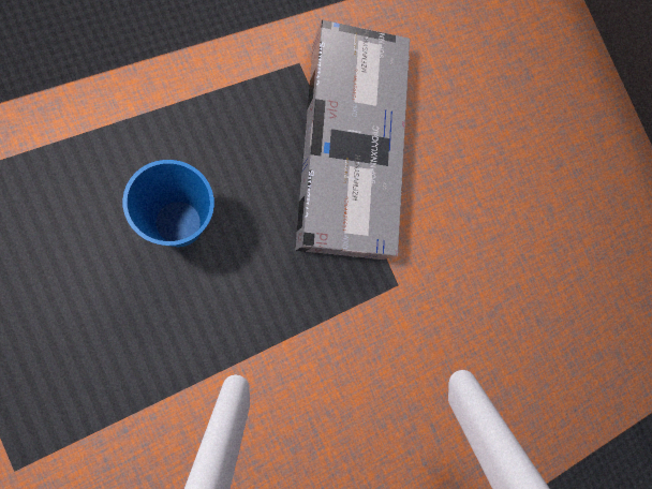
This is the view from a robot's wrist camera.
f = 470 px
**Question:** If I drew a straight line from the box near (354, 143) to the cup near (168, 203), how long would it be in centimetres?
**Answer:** 19.0 cm.

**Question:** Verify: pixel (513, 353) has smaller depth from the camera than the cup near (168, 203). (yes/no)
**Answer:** No.

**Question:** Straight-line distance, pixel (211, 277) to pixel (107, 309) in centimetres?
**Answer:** 9.8 cm.

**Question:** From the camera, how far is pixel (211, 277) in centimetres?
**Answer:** 46.0 cm.

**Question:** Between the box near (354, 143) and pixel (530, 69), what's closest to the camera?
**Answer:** The box near (354, 143).

